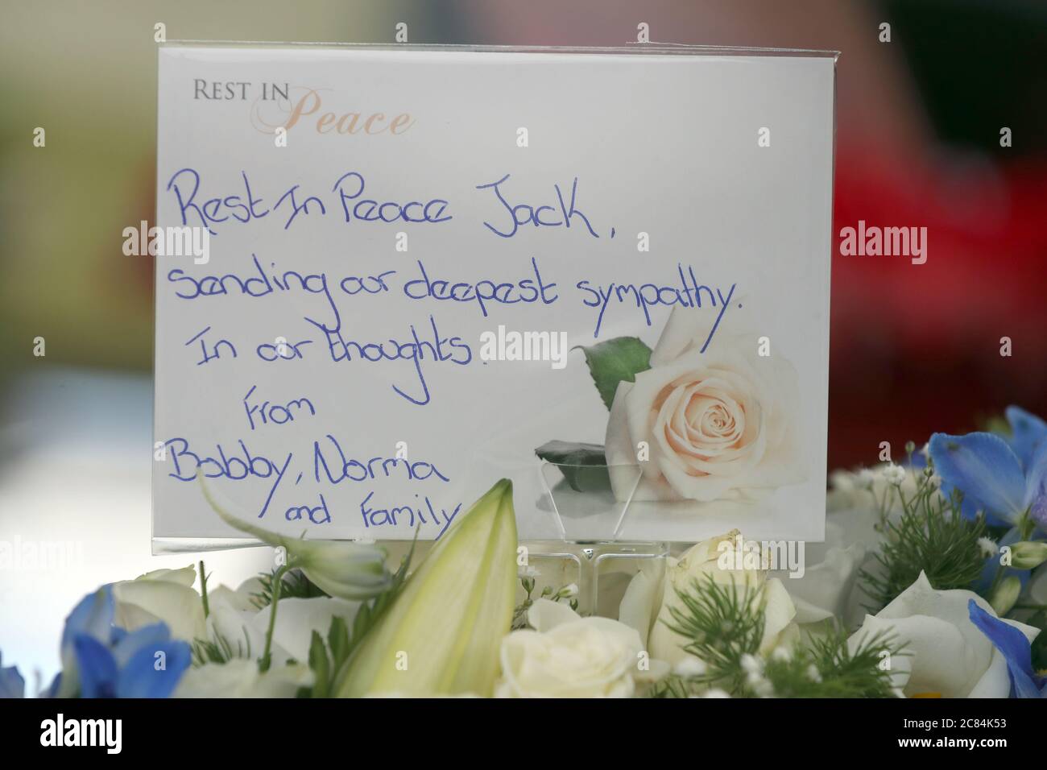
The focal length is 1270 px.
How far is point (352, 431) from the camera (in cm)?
22.4
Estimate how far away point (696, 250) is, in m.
0.225
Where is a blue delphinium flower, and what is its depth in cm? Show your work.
Location: (116, 655)
Edge pixels: (62, 643), (185, 669)
Size in the image = √((185 − 62)² + (669 − 643)²) = 126 px
Real size ≈ 2.1 cm
Distance = focal length × real size ÷ size in the image = 1270 × 2.1 ÷ 126 = 21.2 cm
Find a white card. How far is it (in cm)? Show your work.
Location: (490, 291)
Edge pixels: (160, 291), (825, 291)
Size in the image = 825 − 160 = 665 px
Real size ≈ 11.8 cm
Distance = focal length × real size ÷ size in the image = 1270 × 11.8 ÷ 665 = 22.5 cm
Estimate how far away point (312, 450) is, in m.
0.224
